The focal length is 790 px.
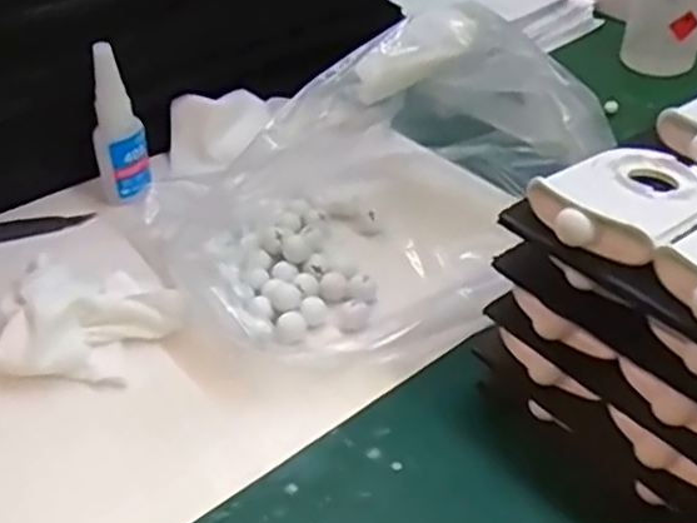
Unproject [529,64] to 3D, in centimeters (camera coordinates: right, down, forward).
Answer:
(10.4, -11.3, 45.7)

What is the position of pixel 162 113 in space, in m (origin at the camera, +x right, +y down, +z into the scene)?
(-0.132, -0.105, 0.559)

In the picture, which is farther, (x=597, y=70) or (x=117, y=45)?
(x=597, y=70)

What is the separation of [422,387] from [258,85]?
0.322 m

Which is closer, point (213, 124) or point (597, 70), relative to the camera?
point (213, 124)

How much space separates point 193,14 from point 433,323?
0.283 meters

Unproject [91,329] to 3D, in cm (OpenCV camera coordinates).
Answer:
(-13.6, 3.6, 41.6)

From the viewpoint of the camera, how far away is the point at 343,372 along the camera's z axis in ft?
1.310

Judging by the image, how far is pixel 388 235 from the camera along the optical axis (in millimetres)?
522

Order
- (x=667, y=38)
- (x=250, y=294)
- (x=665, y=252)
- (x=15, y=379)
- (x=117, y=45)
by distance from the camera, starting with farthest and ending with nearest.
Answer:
(x=667, y=38), (x=117, y=45), (x=250, y=294), (x=15, y=379), (x=665, y=252)

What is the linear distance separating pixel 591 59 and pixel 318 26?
0.892 ft

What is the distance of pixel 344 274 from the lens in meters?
0.467

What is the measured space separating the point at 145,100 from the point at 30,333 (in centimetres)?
20.2

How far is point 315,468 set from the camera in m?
0.370

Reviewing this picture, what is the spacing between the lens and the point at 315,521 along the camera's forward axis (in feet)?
1.146

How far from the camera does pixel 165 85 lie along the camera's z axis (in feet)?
1.811

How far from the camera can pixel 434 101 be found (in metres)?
0.574

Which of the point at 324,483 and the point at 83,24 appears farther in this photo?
the point at 83,24

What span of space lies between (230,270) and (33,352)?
0.367ft

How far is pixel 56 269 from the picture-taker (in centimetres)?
42.7

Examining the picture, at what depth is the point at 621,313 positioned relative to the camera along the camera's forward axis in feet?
1.082

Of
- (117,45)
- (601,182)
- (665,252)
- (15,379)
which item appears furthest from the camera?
(117,45)

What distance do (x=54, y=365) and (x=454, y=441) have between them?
20.6 centimetres
